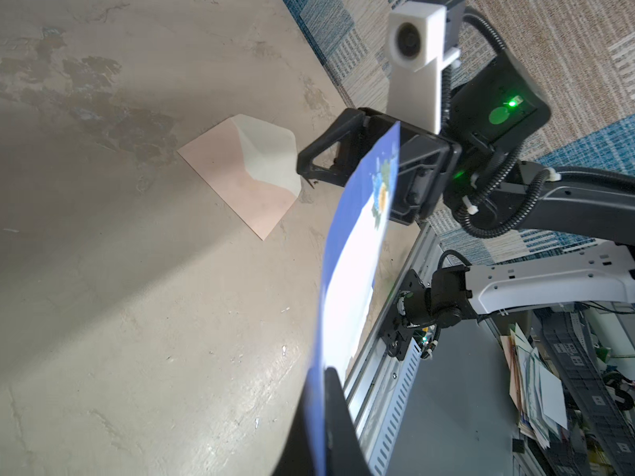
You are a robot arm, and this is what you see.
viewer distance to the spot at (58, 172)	0.273m.
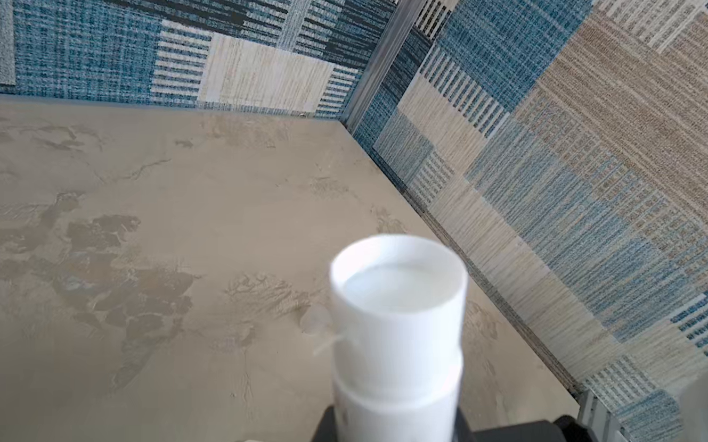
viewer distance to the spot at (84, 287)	0.342m.
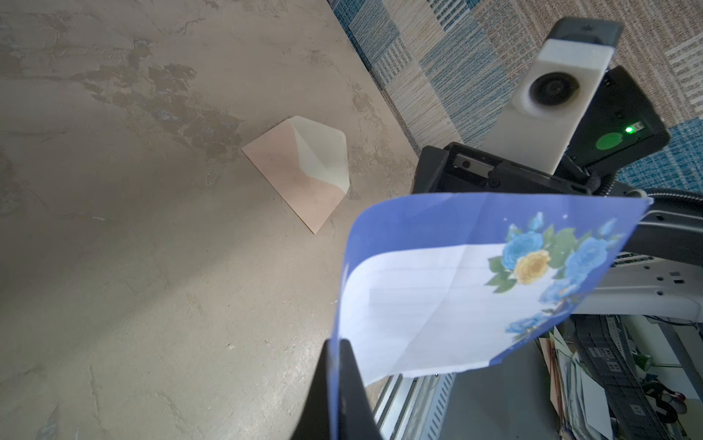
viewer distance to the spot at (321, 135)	0.472m.
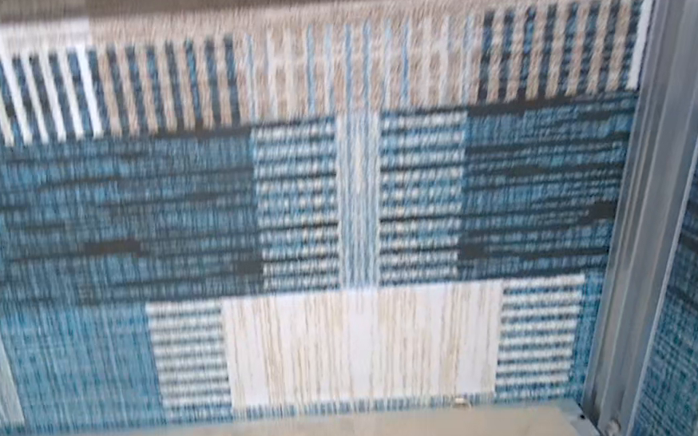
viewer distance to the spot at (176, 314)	0.474m.
